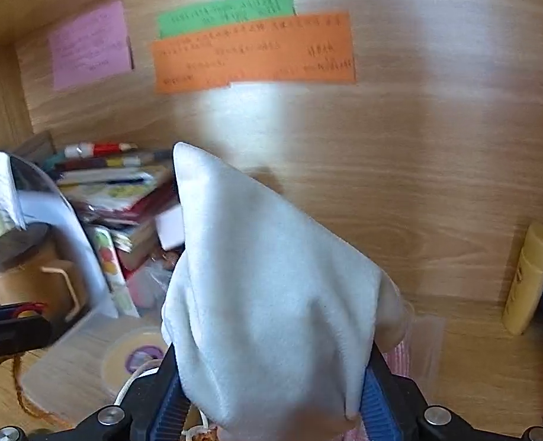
[request] Let me know the depth of pixel (148, 77). Report lengths in cm.
[reply] 36.6 centimeters
[request] What's the depth of pixel (409, 232) in this frame in cm?
[reply] 33.5 centimeters
[request] Is pixel (16, 103) at a shallower depth than pixel (433, 58)?
[reply] No
